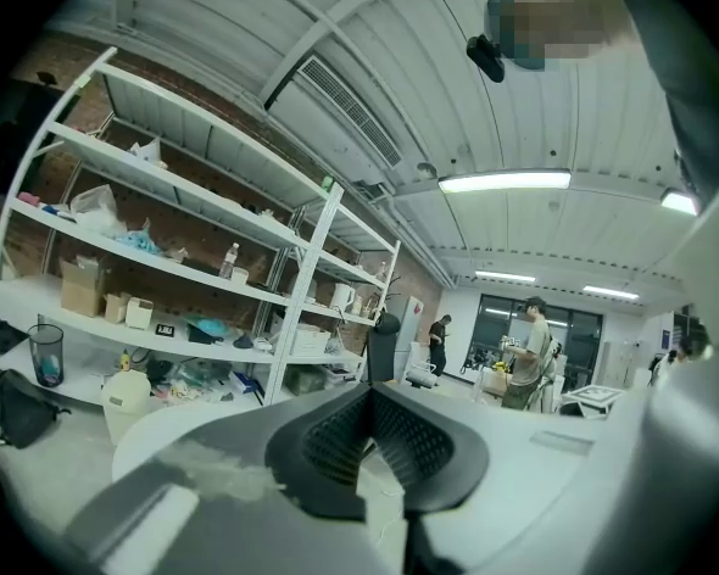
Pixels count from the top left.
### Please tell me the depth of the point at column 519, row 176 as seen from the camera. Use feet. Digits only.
3.5

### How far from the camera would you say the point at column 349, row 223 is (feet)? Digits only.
5.5

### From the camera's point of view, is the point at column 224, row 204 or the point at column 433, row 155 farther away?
point at column 433, row 155

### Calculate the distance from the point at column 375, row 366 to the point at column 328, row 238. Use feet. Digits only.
4.9

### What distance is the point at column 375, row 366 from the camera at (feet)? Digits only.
4.3

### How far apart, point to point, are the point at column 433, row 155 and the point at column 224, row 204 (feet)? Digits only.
6.6

